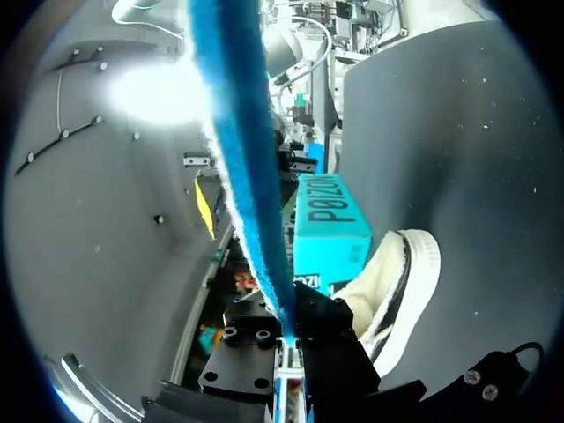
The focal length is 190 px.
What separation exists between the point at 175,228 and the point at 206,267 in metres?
0.940

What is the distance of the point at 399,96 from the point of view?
194mm

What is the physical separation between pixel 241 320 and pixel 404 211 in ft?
0.799

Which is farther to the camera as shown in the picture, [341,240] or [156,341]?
[156,341]

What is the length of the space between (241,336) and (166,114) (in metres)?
3.454

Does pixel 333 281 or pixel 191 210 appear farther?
pixel 191 210

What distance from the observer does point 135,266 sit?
202.1 cm

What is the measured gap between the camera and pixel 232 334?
0.065m

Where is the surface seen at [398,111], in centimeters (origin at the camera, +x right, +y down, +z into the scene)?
(16.4, -15.6, 20.7)

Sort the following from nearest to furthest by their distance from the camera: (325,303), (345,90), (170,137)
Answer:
1. (325,303)
2. (345,90)
3. (170,137)

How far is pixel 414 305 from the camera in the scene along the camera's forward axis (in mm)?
151

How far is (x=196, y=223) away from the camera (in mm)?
3650

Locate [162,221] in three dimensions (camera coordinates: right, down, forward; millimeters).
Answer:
(-2134, 81, 2660)

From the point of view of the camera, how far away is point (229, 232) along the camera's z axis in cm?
404.1

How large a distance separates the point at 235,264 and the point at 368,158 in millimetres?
3275

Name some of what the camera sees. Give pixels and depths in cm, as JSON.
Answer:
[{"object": "shoe", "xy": [392, 282], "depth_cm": 15.8}]

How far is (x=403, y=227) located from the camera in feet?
0.746

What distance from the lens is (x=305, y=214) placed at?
416 mm
